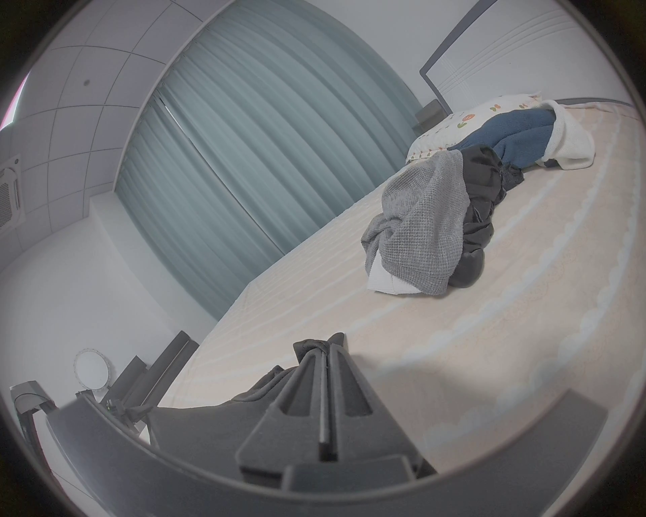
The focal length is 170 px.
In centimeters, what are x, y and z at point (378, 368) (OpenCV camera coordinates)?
(5.8, 11.3, 15.7)

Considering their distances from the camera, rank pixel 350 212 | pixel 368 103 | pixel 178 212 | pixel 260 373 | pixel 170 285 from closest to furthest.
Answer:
pixel 260 373
pixel 350 212
pixel 368 103
pixel 178 212
pixel 170 285

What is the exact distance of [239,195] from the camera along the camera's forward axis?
142.2cm

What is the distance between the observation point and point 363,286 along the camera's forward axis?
29.6 cm

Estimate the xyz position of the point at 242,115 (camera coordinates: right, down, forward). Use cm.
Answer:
(-67.0, -118.5, 111.8)

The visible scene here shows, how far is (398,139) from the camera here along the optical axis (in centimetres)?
115.9

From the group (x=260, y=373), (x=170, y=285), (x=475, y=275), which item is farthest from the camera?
(x=170, y=285)

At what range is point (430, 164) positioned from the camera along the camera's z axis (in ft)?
0.662

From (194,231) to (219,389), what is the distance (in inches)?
70.89

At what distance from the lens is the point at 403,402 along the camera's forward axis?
113mm

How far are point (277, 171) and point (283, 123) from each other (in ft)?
1.328

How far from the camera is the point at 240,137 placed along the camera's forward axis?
120.4 centimetres

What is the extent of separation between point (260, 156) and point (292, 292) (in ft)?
4.184

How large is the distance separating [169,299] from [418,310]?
2.640m

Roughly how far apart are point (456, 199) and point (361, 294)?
198 millimetres

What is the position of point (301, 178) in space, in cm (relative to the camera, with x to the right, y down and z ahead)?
(-16.6, -64.7, 133.5)

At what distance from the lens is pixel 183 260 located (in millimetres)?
1741

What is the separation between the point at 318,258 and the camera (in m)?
0.630

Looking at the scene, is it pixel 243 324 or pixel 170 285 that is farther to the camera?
pixel 170 285

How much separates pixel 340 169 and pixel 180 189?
159.0 cm

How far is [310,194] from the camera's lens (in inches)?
54.30

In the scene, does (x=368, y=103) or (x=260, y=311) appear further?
(x=368, y=103)

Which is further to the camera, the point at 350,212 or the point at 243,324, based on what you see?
the point at 350,212
